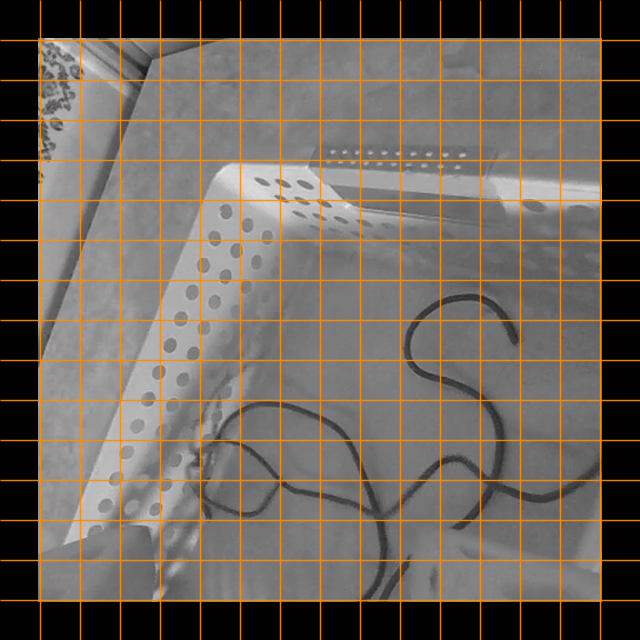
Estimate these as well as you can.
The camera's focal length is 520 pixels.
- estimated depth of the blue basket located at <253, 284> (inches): 11
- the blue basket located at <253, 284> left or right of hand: left
